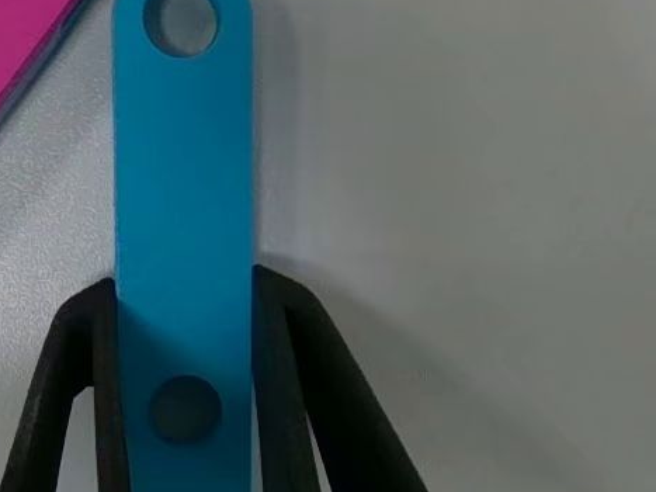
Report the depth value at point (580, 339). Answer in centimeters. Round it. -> 13
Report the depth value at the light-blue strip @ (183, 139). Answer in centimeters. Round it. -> 12
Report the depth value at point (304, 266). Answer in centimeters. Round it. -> 13
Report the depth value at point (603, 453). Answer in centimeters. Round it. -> 14
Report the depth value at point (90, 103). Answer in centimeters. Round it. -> 12
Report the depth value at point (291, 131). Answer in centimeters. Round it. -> 12
